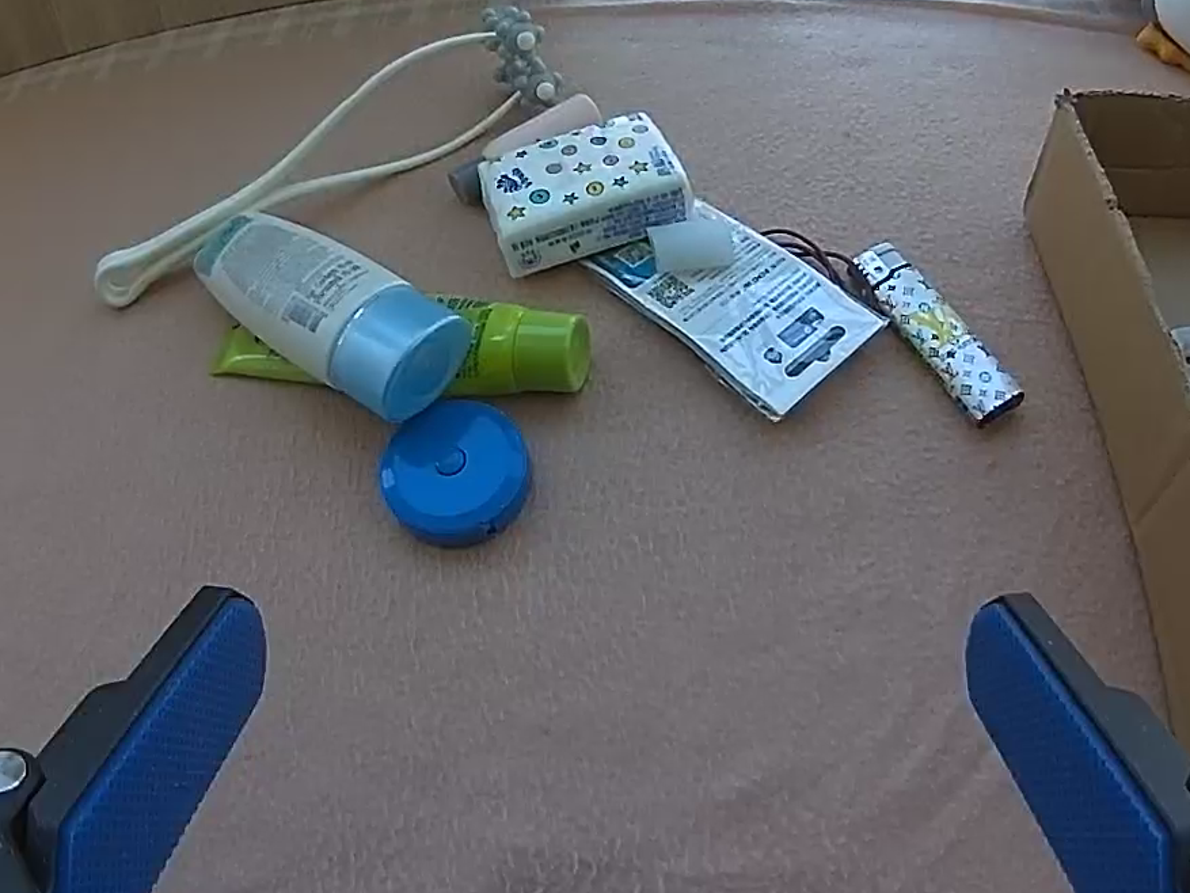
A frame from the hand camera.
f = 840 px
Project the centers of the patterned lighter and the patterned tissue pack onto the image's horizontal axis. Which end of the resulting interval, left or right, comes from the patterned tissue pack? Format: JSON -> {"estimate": "left"}
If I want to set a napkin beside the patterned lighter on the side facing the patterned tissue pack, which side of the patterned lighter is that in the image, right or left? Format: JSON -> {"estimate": "left"}
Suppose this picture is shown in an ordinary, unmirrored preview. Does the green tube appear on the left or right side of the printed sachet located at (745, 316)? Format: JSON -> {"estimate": "left"}
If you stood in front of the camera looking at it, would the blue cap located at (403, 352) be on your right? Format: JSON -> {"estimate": "yes"}
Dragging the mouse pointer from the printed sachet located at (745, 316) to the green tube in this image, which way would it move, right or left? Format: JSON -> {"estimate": "left"}
